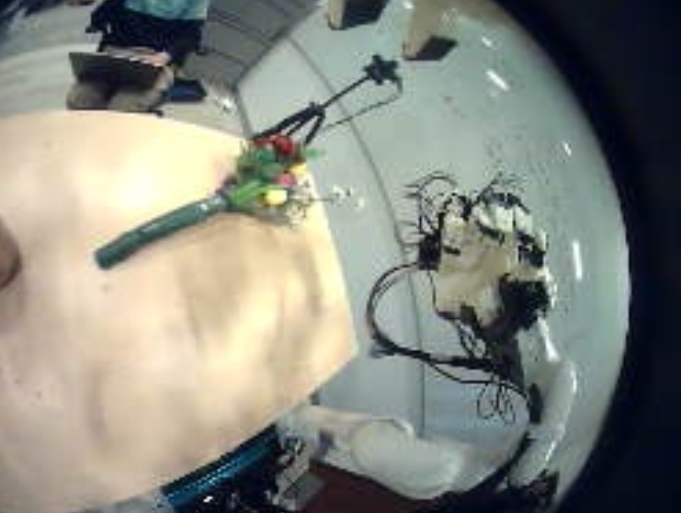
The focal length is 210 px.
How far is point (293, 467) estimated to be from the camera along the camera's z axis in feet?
3.49

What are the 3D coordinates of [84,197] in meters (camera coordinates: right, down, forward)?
(-0.382, -0.124, 0.152)

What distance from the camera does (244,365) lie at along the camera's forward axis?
0.34 meters

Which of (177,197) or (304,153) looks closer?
(177,197)

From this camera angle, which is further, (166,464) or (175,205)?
(175,205)

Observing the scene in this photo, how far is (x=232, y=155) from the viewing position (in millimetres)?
495

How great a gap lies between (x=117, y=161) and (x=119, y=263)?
8.43 inches

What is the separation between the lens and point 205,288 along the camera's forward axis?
1.044 feet

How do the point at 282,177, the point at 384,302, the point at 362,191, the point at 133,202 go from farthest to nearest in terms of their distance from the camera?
the point at 384,302 → the point at 362,191 → the point at 282,177 → the point at 133,202

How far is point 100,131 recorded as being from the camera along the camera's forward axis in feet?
0.61

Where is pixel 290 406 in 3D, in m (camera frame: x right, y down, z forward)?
(-0.092, 0.367, 0.420)

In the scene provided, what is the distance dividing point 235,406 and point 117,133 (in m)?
0.63

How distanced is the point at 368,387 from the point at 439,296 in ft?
3.72

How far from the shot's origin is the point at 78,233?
0.452 feet

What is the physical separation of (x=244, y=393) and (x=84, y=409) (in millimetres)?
297

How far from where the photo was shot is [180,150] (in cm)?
35.1

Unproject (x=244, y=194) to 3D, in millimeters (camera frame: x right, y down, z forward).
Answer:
(-185, -133, 385)

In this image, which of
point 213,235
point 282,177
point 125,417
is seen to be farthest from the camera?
point 282,177

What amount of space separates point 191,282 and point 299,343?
322 millimetres

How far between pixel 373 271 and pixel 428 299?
334mm

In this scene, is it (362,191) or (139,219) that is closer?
(139,219)

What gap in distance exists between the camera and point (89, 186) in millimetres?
162

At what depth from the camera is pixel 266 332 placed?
420mm
